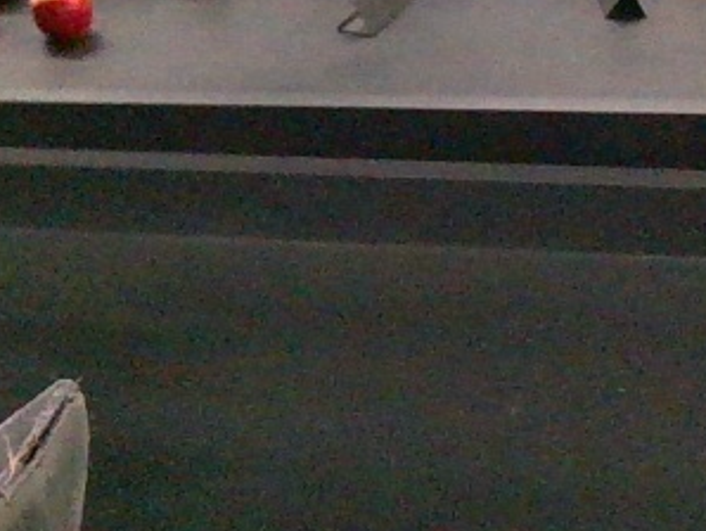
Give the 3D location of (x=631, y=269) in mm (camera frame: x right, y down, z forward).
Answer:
(229, 3, 769)

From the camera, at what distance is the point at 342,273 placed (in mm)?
783

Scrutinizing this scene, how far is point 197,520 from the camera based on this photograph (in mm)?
592

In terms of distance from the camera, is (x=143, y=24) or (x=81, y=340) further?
(x=143, y=24)

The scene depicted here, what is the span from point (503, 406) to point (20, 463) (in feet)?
1.94

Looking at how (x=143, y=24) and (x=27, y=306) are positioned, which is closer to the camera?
(x=27, y=306)

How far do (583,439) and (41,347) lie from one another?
406mm

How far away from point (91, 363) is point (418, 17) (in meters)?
0.68

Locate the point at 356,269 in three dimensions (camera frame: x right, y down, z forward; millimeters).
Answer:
(4, 2, 788)

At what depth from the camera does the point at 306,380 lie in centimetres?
68.4

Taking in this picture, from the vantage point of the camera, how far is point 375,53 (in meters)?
1.11

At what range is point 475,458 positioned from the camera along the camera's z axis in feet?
2.03

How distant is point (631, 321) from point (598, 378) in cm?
7.1

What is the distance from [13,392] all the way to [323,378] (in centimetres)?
22.3

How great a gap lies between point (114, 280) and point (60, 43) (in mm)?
504

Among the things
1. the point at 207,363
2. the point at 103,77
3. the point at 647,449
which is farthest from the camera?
the point at 103,77

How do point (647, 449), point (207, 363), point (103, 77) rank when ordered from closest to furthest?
1. point (647, 449)
2. point (207, 363)
3. point (103, 77)

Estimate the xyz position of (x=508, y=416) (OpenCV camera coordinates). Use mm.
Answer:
(106, 102, 646)

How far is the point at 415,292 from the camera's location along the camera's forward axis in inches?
29.83

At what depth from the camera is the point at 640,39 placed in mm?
1103

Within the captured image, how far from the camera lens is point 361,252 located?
80.7cm

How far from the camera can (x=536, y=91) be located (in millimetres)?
1007
